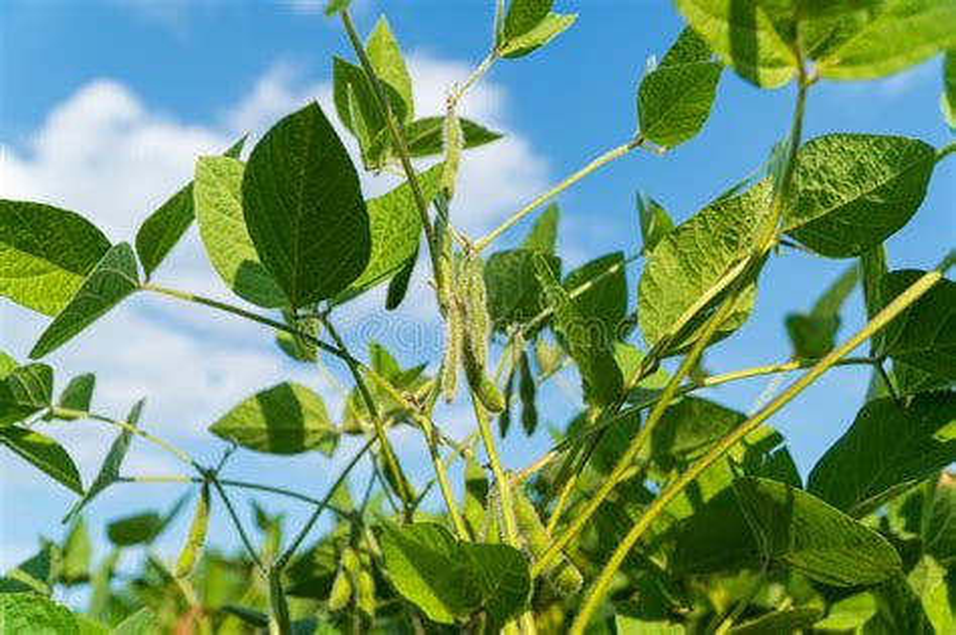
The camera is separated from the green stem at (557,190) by 76 cm.
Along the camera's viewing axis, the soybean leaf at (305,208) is 66 cm out.
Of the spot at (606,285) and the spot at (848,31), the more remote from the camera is the spot at (606,285).
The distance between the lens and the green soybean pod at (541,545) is 64 cm.
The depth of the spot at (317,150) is 64 cm.
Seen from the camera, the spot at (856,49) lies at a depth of 57 cm.
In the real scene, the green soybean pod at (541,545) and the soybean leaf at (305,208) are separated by 16 cm, point to point.
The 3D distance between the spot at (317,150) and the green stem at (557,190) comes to 16 cm.
